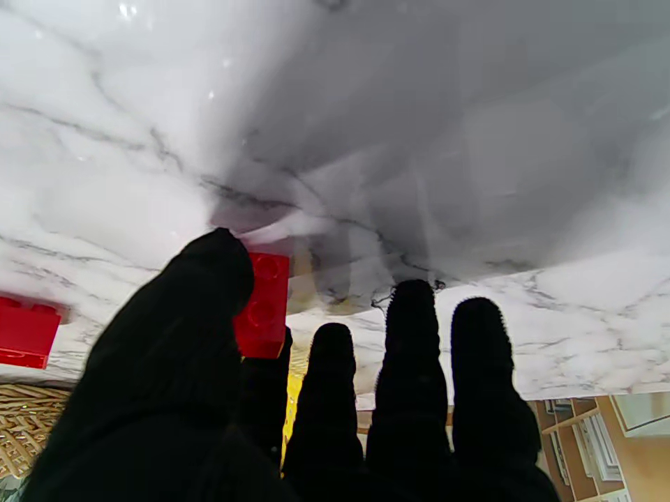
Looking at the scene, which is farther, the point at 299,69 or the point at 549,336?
the point at 549,336

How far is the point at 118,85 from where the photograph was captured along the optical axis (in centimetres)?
7.6

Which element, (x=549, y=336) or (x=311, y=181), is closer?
(x=311, y=181)

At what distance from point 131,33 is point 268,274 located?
77 mm

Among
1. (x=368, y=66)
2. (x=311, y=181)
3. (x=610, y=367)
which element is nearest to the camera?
(x=368, y=66)

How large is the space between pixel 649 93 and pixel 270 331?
10.9 cm

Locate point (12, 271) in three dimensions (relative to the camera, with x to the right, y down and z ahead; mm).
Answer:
(-126, 8, 142)

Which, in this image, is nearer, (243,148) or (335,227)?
(243,148)

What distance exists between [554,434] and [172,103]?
2.680ft

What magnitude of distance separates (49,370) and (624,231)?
357mm

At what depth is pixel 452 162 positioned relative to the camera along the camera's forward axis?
96 mm

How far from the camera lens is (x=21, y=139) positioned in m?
0.087

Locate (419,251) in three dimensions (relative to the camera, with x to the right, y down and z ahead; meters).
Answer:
(0.029, 0.000, 0.132)

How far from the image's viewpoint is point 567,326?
0.646ft

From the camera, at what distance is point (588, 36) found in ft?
0.229

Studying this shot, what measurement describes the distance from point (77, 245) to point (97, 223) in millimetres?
19

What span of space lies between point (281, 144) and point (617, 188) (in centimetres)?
8.9

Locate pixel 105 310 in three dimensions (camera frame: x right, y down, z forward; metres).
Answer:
(-0.110, 0.028, 0.176)

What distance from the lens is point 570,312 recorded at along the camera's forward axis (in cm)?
18.0

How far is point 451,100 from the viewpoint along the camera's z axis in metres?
0.081

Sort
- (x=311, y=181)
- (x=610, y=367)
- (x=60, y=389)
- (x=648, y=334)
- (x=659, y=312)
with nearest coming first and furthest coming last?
1. (x=311, y=181)
2. (x=659, y=312)
3. (x=648, y=334)
4. (x=610, y=367)
5. (x=60, y=389)

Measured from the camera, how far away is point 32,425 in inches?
11.44

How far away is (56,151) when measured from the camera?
9.0 centimetres
